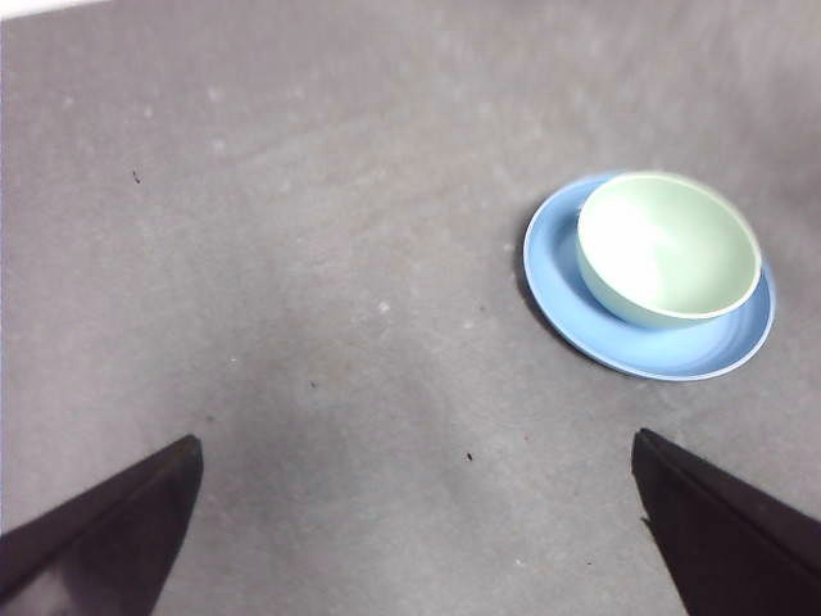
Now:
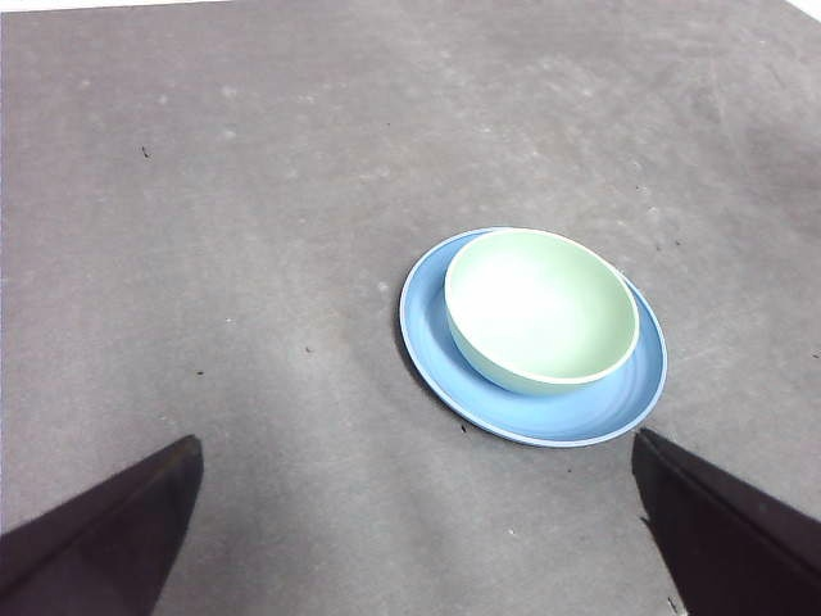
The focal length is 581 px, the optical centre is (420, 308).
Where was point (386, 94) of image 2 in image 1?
[378, 77]
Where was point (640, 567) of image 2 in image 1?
[646, 589]
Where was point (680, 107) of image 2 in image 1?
[699, 55]
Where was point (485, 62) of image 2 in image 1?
[483, 23]
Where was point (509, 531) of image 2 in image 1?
[517, 561]
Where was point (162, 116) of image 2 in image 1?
[149, 132]
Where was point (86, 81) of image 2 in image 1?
[69, 99]
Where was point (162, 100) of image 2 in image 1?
[147, 113]
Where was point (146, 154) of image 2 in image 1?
[137, 179]
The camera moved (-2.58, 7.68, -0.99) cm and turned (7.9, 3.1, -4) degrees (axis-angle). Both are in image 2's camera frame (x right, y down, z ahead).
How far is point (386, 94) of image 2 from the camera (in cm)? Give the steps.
Same point in image 1: (378, 77)
Lens distortion: small
Without the rotation = (378, 77) rotated by (-7.9, -3.1, 4) degrees = (362, 161)
Shift in y = 161 - 94 = 67 px
Pixels from centre = 161 - 308 = -147 px
Depth = (focal length * move down - pixels from centre * move ahead) / shift = (581 * 7.68 - (-147) * (-0.99)) / 67 = (4462.08 - 145.53) / 67 = 4316.55 / 67 = 64.4 cm
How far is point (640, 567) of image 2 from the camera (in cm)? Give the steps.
Same point in image 1: (646, 589)
Lens distortion: small
Without the rotation = (646, 589) rotated by (-7.9, -3.1, 4) degrees = (603, 704)
Shift in y = 704 - 567 = 137 px
Pixels from centre = 704 - 308 = 396 px
Depth = (focal length * move down - pixels from centre * move ahead) / shift = (581 * 7.68 - 396 * (-0.99)) / 137 = (4462.08 - (-392.04)) / 137 = 4854.12 / 137 = 35.4 cm
